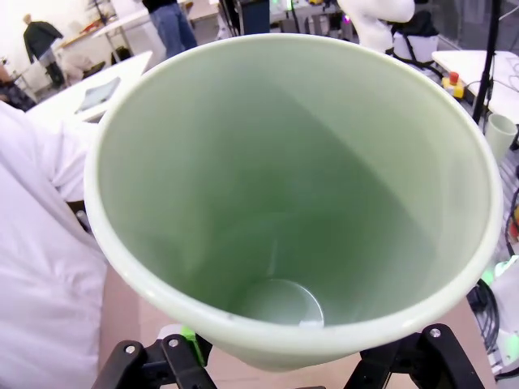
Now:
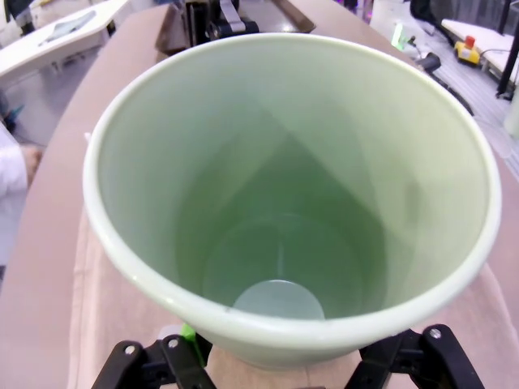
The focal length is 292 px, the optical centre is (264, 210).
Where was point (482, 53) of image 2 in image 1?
[466, 87]
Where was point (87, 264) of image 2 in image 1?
[154, 314]
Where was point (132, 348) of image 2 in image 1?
on the gripper
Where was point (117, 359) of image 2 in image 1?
on the gripper
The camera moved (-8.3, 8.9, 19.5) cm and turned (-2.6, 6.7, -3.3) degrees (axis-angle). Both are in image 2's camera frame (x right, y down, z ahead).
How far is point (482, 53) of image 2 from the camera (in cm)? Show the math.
Match in image 1: (466, 87)
Lens distortion: too large to triangulate
Depth ≈ 71.8 cm
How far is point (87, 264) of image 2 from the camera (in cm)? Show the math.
Match in image 1: (154, 314)
Lens distortion: too large to triangulate
Depth ≈ 21.5 cm
